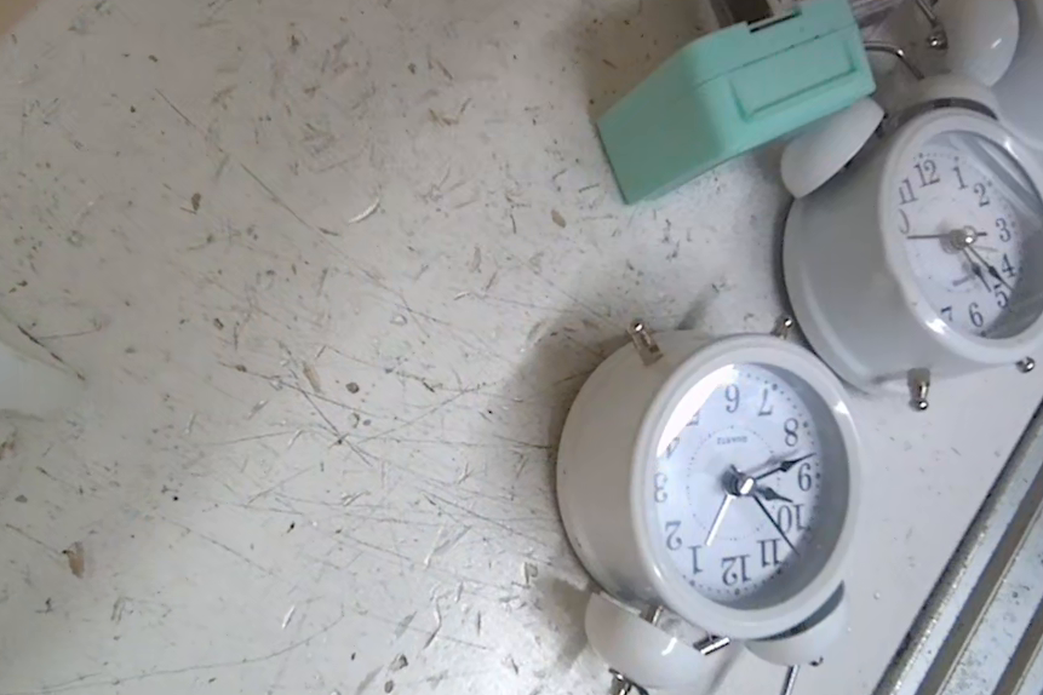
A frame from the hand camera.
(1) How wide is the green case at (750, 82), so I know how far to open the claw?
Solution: about 3.1 centimetres
